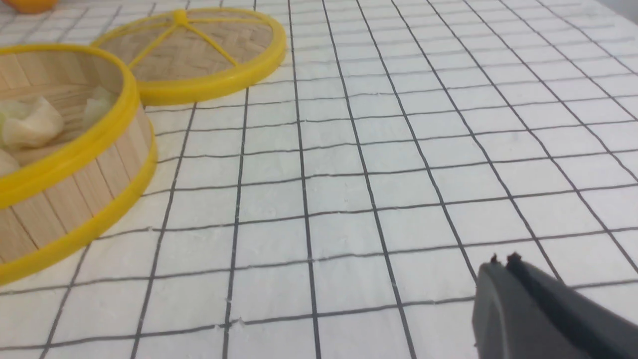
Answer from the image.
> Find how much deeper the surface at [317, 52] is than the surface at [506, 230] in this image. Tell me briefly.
Approximately 214 millimetres.
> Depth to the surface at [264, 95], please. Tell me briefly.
Roughly 436 millimetres from the viewpoint.
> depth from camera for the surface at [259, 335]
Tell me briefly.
240 millimetres.
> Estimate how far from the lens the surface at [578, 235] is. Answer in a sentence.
I'd say 283 millimetres.
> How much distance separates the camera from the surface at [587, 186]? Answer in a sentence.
Its depth is about 316 millimetres.
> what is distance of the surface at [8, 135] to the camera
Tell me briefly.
About 320 millimetres from the camera.
